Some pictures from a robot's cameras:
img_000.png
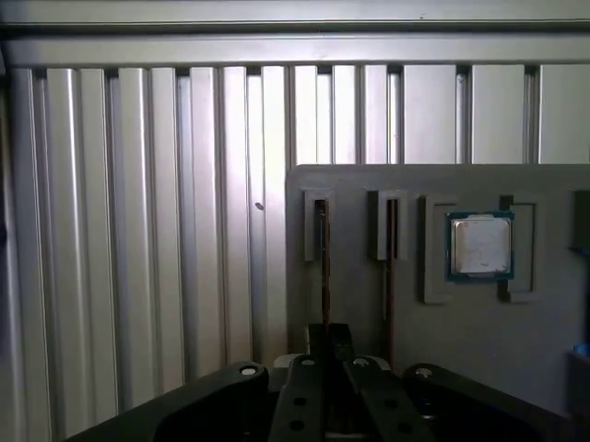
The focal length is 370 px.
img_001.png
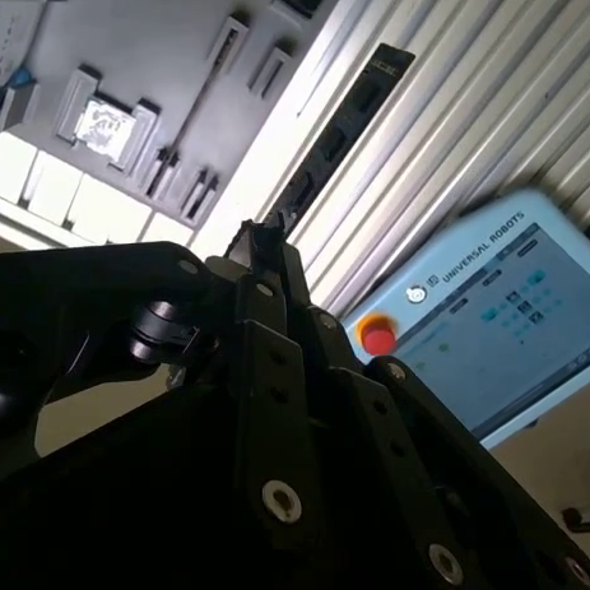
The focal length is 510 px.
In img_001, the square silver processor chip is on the left.
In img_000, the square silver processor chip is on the right.
